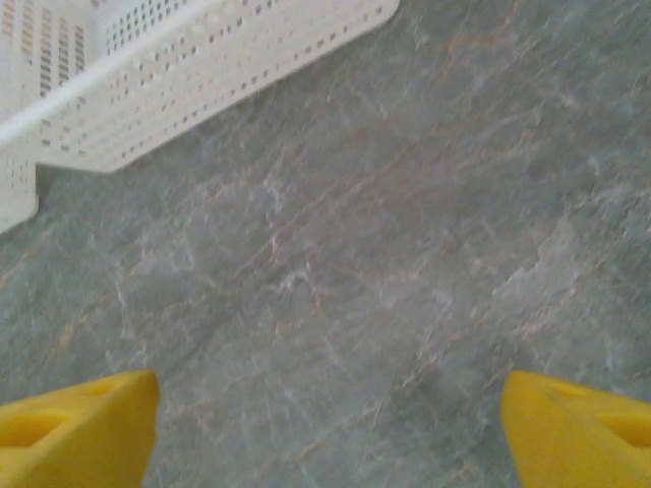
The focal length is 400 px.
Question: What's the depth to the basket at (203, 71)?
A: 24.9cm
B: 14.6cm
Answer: A

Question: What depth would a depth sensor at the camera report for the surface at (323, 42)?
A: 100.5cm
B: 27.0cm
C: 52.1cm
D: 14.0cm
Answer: B

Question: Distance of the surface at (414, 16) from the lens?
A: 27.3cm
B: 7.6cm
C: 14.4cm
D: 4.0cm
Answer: A

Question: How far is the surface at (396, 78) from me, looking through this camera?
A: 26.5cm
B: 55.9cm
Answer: A

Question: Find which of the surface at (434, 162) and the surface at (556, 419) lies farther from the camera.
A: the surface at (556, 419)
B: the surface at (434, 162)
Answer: B

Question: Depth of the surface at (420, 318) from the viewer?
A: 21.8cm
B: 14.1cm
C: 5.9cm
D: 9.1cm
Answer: A

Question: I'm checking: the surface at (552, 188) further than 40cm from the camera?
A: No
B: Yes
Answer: A

